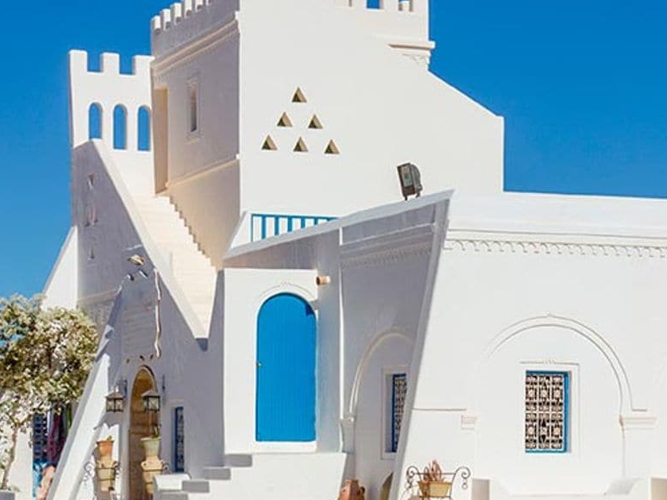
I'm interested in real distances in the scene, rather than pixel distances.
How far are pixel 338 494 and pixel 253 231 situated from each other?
6437 millimetres

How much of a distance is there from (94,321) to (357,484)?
11.1 meters

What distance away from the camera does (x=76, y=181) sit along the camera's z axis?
3469 cm

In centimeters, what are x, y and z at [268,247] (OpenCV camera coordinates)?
(-94, -3, 2657)

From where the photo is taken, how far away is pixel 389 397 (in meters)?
22.5

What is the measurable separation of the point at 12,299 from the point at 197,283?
3905mm

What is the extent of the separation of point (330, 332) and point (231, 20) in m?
6.88

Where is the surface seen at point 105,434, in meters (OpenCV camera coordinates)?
(-3.59, 2.90, 28.85)

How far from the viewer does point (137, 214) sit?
29.9 metres

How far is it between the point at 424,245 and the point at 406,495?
300 cm

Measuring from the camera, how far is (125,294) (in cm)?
2945

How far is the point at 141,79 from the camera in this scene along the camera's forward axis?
33.7 m

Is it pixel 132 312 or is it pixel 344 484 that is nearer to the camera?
pixel 344 484

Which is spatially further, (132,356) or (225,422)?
(132,356)

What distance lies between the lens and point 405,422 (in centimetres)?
2094

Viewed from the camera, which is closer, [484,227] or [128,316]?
[484,227]

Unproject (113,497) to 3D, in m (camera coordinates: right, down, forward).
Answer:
(-3.19, 3.59, 26.55)

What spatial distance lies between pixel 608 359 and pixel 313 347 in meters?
4.37

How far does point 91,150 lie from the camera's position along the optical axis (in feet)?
109

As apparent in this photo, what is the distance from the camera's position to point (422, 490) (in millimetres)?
20534

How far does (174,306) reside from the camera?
2646cm
